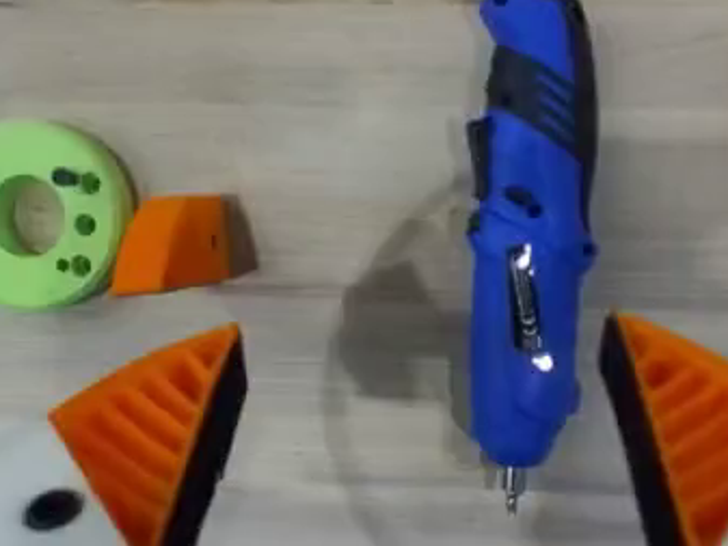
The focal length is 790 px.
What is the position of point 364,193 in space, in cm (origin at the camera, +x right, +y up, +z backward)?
(0.0, 3.7, -37.3)

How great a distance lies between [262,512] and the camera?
0.387m

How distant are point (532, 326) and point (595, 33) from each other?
0.457 feet

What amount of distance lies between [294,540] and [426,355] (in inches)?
4.46

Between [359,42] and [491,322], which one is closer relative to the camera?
[491,322]

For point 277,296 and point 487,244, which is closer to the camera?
point 487,244

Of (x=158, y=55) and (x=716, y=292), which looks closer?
(x=716, y=292)

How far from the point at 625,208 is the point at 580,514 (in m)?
0.146

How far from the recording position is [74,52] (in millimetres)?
388

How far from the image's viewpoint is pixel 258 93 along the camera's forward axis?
0.377 meters

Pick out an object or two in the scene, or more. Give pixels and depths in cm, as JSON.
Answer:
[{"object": "screwdriver", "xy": [530, 249], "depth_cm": 32.3}]

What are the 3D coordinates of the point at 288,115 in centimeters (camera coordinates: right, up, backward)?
(-3.5, 7.4, -37.6)

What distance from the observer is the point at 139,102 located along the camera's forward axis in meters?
0.385

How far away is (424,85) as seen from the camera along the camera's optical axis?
0.367 m

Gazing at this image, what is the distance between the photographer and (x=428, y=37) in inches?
14.38

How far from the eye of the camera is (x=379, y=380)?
37.6cm

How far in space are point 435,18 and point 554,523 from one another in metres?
0.243

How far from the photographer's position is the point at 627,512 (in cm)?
36.3
